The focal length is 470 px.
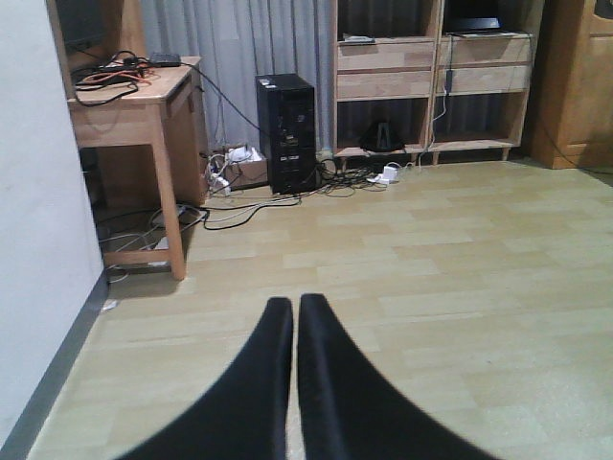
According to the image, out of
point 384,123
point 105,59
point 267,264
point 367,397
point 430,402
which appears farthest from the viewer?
point 384,123

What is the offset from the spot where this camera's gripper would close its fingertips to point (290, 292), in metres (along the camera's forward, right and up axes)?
(1.651, -0.014, -0.273)

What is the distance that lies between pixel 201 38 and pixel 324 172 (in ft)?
3.72

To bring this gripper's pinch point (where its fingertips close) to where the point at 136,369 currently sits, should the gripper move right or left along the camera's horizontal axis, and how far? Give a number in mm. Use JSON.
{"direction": "left", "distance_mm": 472}

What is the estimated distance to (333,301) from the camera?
5.605ft

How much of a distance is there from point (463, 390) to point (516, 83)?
83.20 inches

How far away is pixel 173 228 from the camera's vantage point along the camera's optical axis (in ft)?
5.85

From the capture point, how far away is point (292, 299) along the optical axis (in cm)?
170.8

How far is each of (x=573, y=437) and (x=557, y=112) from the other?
7.016ft

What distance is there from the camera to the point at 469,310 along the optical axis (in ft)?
5.36

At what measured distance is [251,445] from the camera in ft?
0.20

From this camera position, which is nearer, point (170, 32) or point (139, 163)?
point (139, 163)

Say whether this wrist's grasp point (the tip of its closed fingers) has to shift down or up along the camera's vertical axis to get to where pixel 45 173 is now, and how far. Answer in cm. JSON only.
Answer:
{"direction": "up", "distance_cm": 13.7}

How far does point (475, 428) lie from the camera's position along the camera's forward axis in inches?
47.07

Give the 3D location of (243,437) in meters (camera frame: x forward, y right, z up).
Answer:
(0.063, -0.007, -0.030)

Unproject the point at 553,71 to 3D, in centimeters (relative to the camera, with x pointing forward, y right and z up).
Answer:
(277.3, 149.7, 81.4)

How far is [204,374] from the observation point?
1406 millimetres

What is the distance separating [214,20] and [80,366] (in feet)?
7.28

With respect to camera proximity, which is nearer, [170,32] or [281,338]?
[281,338]

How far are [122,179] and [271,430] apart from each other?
2589 mm

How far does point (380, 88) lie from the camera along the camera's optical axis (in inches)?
109.40

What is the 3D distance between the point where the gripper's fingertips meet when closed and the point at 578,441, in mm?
1342

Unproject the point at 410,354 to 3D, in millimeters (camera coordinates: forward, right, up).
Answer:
(1447, 351, -431)

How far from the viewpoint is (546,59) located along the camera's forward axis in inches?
111.10

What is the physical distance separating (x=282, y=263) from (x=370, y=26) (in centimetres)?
178.3

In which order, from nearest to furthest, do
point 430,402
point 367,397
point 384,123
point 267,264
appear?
point 367,397 → point 430,402 → point 267,264 → point 384,123

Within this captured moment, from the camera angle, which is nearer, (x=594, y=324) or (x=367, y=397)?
(x=367, y=397)
